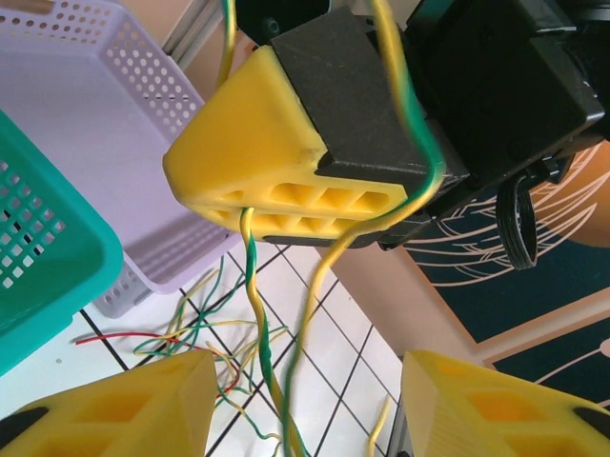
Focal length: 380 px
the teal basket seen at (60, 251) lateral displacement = 16.9 centimetres left
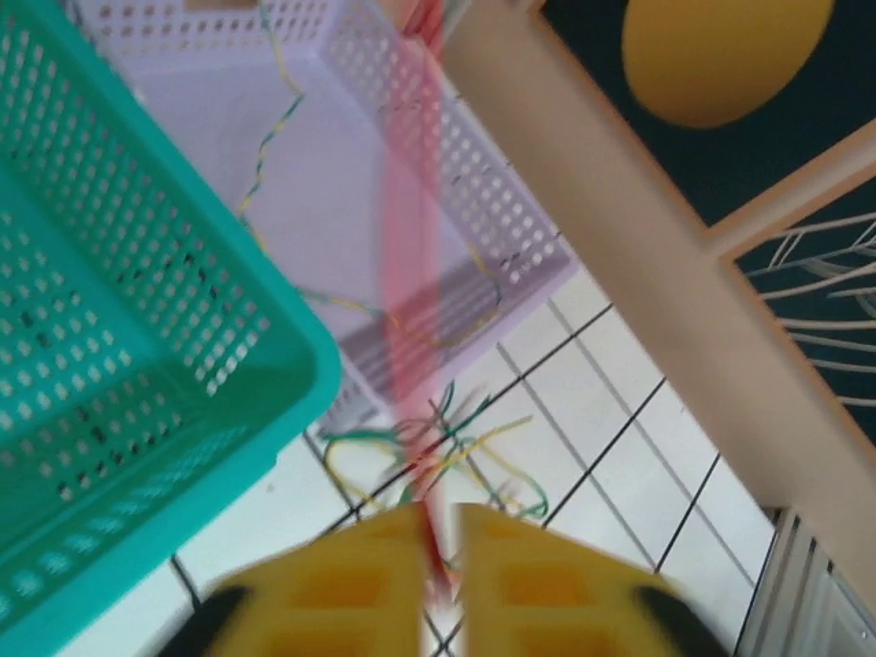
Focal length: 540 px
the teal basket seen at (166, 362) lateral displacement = 16.1 centimetres left
